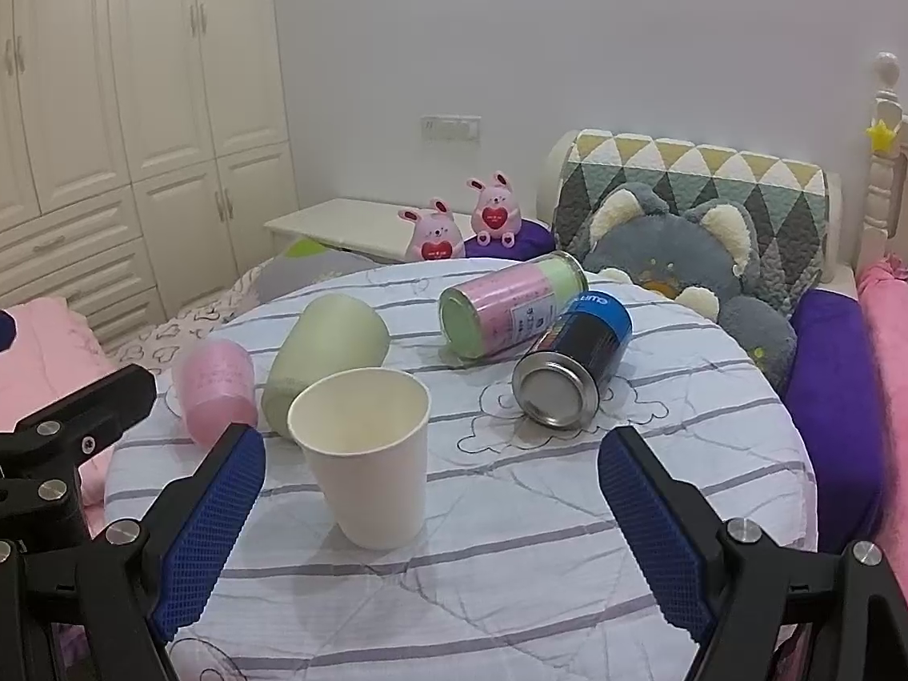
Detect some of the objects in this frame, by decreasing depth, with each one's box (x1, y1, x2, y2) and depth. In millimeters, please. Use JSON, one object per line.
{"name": "pink pig figurine", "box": [468, 171, 522, 248], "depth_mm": 1074}
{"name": "pink pig figurine", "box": [398, 198, 465, 262], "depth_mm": 907}
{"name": "gray plush toy", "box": [582, 185, 796, 391], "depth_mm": 847}
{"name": "patterned cushion", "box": [554, 130, 829, 315], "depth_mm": 835}
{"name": "pink green can", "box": [439, 251, 588, 360], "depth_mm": 399}
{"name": "light green cup", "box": [261, 294, 390, 439], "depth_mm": 355}
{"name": "pink cup", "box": [172, 338, 258, 449], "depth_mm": 324}
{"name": "black blue can", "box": [513, 291, 632, 429], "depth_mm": 315}
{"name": "white paper cup", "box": [288, 368, 430, 551], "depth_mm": 280}

